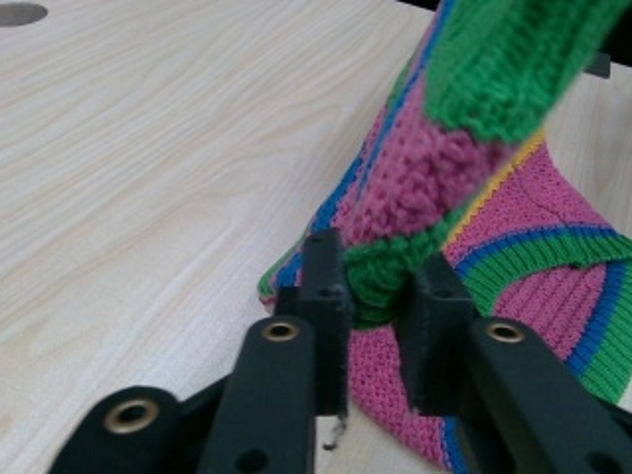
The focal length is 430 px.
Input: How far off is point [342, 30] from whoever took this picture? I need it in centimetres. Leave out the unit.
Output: 37.0
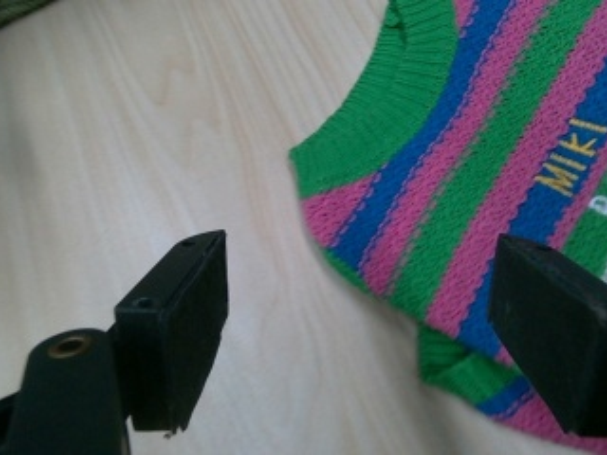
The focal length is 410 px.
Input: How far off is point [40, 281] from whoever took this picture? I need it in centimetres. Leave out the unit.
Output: 20.3
